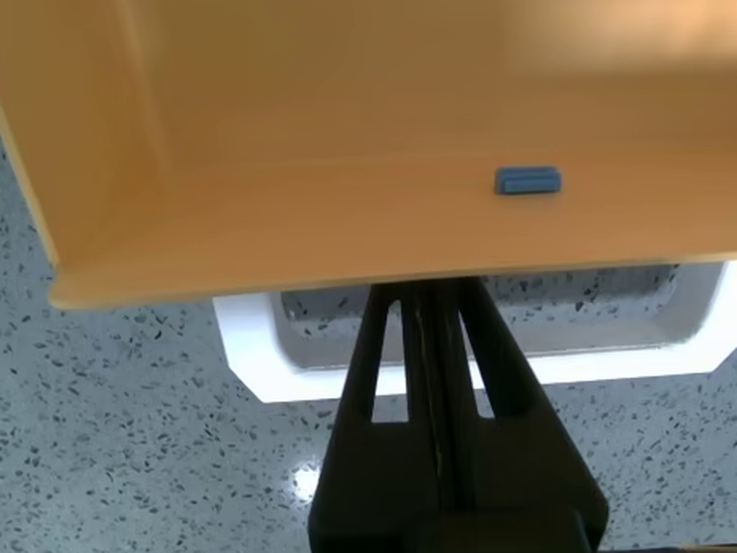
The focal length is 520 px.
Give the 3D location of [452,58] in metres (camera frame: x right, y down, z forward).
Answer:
(0.020, -0.053, 0.123)

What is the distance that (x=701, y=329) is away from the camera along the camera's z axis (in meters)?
0.14

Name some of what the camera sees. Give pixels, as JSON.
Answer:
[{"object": "handle", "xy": [261, 352]}]

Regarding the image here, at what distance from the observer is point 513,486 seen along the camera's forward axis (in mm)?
65

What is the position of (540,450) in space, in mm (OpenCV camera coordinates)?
(24, 24, 70)

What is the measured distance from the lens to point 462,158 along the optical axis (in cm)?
13.1

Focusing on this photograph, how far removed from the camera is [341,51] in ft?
0.40

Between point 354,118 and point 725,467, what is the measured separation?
0.714 ft

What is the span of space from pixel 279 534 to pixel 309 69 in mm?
191

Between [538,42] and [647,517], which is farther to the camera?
[647,517]

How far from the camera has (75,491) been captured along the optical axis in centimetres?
20.5

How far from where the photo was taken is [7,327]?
0.554 ft

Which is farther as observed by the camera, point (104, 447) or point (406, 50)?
point (104, 447)

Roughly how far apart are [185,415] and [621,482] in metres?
0.18

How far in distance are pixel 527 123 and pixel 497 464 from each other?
0.303ft

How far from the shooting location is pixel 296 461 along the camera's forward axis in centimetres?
20.2

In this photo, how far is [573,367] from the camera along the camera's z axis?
0.17m

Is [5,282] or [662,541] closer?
[5,282]
